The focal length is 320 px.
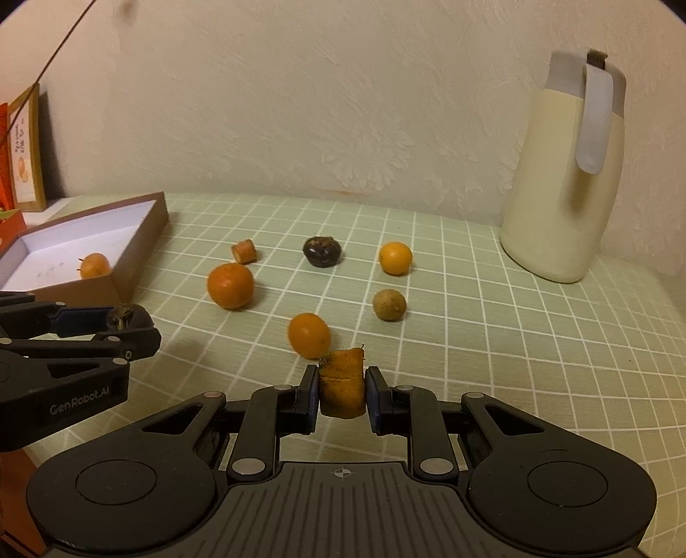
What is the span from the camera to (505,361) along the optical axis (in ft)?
0.791

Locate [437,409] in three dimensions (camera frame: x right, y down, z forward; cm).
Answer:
(2.6, 3.1, 8.3)

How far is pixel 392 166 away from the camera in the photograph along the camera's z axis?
43.4 centimetres

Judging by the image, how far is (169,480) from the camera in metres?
0.047

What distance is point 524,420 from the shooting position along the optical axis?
0.071 meters

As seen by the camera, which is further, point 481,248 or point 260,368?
point 481,248

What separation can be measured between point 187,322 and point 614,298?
1.630 feet

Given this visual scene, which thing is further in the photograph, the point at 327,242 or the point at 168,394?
the point at 327,242

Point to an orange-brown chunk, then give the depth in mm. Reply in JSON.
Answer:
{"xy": [342, 382], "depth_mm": 127}

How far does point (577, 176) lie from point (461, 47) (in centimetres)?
22.4

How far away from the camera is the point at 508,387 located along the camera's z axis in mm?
221

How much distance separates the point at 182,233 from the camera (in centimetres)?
39.2

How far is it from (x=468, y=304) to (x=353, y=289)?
0.370 ft

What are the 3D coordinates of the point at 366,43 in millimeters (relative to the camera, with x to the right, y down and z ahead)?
(32, -334, 327)

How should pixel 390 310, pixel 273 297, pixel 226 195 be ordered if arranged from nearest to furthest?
1. pixel 390 310
2. pixel 273 297
3. pixel 226 195

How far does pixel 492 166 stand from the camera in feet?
1.293

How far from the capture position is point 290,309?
0.933 feet

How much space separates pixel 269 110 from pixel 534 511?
20.08 inches
